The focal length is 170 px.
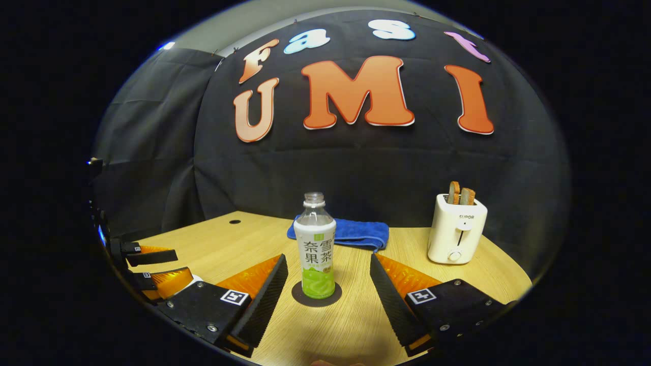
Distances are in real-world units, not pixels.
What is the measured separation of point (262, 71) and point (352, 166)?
63.2 centimetres

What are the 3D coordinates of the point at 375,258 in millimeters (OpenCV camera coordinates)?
(44, 73, 132)

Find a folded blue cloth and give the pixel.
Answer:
[351, 232]

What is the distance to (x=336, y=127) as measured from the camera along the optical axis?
1.564 ft

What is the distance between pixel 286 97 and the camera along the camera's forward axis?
0.510 metres

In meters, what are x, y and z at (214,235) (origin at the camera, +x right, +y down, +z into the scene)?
(-0.418, 0.203, 0.479)

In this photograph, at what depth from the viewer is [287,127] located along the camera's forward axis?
1.780 ft

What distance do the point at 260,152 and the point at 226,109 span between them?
0.372m

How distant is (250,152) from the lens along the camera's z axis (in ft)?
2.064

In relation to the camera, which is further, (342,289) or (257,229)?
(257,229)

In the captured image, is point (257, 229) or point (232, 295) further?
point (257, 229)

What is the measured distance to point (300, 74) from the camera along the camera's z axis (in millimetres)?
470

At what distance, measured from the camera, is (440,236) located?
0.271m

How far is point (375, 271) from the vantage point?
0.394ft

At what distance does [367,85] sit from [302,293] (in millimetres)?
619

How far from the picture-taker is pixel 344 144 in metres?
0.485

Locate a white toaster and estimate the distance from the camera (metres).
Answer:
(456, 235), 0.239 metres

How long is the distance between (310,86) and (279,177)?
406 millimetres
